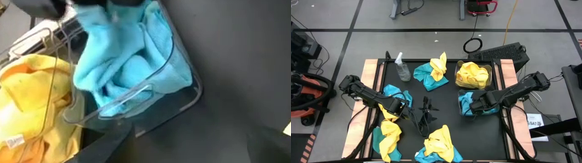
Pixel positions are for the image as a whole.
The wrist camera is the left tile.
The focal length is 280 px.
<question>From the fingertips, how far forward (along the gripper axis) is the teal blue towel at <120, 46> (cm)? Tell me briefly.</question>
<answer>24.7 cm in the pointing direction.</answer>
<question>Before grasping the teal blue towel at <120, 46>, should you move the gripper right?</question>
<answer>No</answer>
